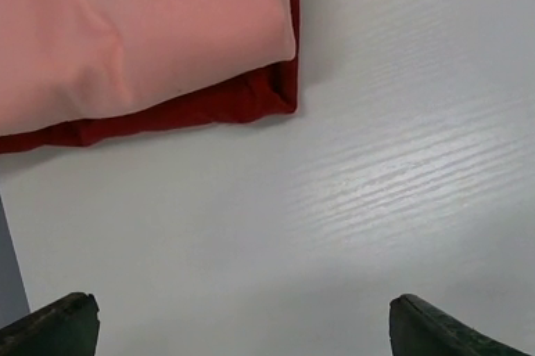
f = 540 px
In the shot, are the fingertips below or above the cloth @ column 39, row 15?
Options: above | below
below
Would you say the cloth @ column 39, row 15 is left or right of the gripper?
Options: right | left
left
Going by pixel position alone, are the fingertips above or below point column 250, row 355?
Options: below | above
above
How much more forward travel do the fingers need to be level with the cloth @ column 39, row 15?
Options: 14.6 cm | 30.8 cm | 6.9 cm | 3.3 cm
14.6 cm
